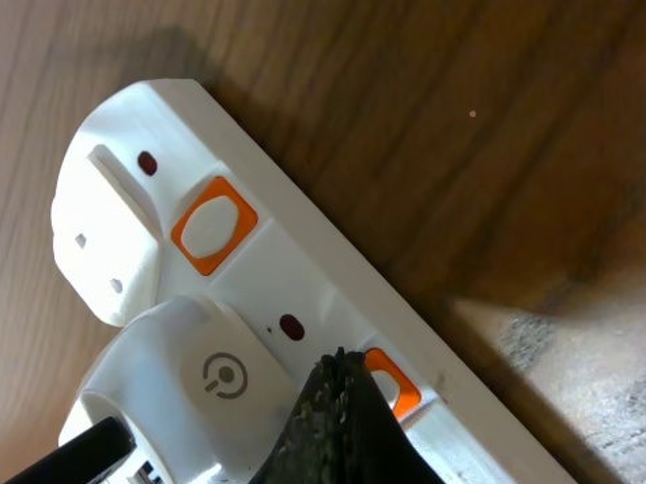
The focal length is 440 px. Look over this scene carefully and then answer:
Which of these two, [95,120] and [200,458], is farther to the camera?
[95,120]

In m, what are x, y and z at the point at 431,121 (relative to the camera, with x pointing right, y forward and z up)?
(0.024, 0.097, 0.026)

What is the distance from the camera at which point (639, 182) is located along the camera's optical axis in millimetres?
81

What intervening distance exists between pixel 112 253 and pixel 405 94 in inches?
3.49

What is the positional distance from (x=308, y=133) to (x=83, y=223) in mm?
70

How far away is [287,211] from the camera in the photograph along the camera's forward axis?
107 millimetres

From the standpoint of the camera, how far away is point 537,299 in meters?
0.10

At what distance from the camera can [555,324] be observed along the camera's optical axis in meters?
0.10

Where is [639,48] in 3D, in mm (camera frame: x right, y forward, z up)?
(54, 75, 33)

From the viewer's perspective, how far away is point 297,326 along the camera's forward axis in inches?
4.01

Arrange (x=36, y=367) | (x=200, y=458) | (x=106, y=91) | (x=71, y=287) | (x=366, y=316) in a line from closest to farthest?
(x=200, y=458) < (x=366, y=316) < (x=106, y=91) < (x=71, y=287) < (x=36, y=367)

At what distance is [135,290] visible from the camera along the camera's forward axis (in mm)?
123

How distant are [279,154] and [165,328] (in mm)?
56

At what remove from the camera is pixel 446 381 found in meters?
0.10

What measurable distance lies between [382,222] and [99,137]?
0.08m

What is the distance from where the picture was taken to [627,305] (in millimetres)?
88

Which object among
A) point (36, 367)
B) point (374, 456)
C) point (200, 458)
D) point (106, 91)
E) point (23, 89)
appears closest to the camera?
point (374, 456)

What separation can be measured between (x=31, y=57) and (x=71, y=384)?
0.548ft

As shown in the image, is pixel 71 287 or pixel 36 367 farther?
pixel 36 367

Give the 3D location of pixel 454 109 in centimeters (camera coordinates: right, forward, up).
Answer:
(2.8, 9.4, 2.8)

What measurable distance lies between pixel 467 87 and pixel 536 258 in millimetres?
39

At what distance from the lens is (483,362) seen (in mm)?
108
